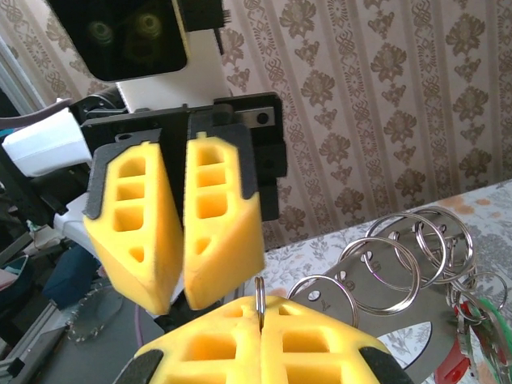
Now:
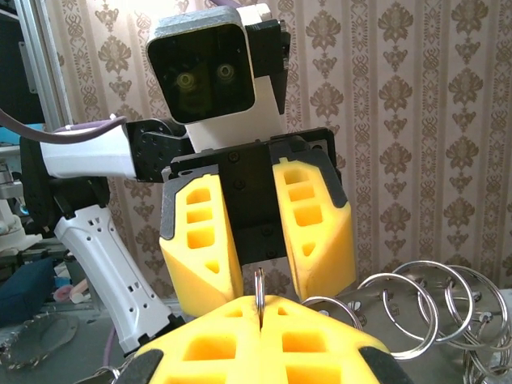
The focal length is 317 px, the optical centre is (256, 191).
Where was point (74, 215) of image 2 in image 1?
[66, 210]
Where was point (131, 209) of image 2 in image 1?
hidden
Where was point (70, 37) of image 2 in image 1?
[13, 24]
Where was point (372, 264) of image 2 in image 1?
[384, 179]
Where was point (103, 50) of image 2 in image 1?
[50, 29]
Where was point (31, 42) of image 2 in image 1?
out of view
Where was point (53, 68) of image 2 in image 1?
[9, 62]
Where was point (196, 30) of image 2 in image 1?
moved
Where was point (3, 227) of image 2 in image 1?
hidden
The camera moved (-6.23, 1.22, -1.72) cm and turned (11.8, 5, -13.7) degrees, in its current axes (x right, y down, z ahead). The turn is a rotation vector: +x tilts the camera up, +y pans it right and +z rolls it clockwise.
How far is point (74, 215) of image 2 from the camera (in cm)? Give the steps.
Match in image 1: (66, 210)
Lens distortion: small
Corrected for the turn = (66, 210) rotated by (-11.8, -5, 13.7) degrees = (15, 226)
Shift in x = 15 − 74 = -59 px
Pixels from centre = 15 − 256 = -241 px
Depth = (focal length × move right − pixels from centre × move ahead) ÷ shift = (317 × (-6.23) − (-241) × (-1.72)) ÷ (-59) = (-1974.91 − 414.52) ÷ (-59) = -2389.43 ÷ (-59) = 40.5 cm
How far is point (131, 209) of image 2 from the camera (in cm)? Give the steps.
Match in image 1: hidden, so can't triangulate
Estimated depth ≈ 71.8 cm
